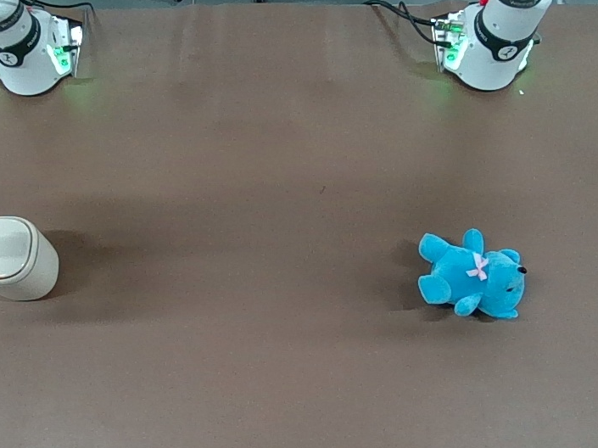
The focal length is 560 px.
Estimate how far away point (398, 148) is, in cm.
122.4
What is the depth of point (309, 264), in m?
1.136
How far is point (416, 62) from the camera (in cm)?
131.2
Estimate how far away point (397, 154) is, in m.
1.223
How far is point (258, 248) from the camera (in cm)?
114.7
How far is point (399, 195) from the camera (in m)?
1.187
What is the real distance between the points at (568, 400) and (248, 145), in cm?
81.1
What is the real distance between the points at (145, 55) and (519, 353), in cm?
104.8
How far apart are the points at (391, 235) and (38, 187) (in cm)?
76.1
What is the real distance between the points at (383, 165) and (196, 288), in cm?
48.5
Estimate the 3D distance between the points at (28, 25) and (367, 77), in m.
0.748
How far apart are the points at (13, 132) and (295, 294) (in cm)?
73.6
